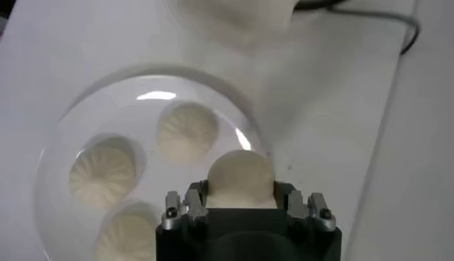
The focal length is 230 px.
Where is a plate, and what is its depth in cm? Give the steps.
Pixel: (112, 119)
Opposite edges: (34, 211), (223, 96)
Apparent size = sqrt((223 - 34)**2 + (211 - 96)**2) = 221 px
Actual size ~ 31.8 cm
Distance = focal length * actual size / apparent size = 230 * 31.8 / 221 = 33.1 cm
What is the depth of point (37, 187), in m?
0.319
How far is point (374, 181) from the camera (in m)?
0.441
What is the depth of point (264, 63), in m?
0.410
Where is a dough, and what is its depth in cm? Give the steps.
Pixel: (101, 173)
Opposite edges: (79, 199), (124, 154)
Apparent size = sqrt((124 - 79)**2 + (199 - 154)**2) = 64 px
Actual size ~ 9.1 cm
Distance = focal length * actual size / apparent size = 230 * 9.1 / 64 = 32.7 cm
